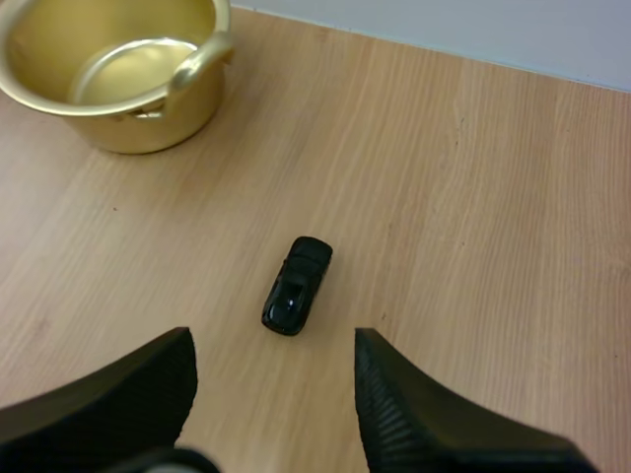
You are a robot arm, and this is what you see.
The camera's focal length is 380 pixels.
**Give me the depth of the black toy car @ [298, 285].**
24.0 centimeters

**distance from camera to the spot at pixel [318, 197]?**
28.6 centimeters

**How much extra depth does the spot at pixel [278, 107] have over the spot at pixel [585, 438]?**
9.9 centimeters

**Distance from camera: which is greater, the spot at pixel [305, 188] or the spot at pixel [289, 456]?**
the spot at pixel [305, 188]

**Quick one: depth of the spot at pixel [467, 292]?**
25.6 centimeters

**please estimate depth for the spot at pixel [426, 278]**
26.0 centimeters

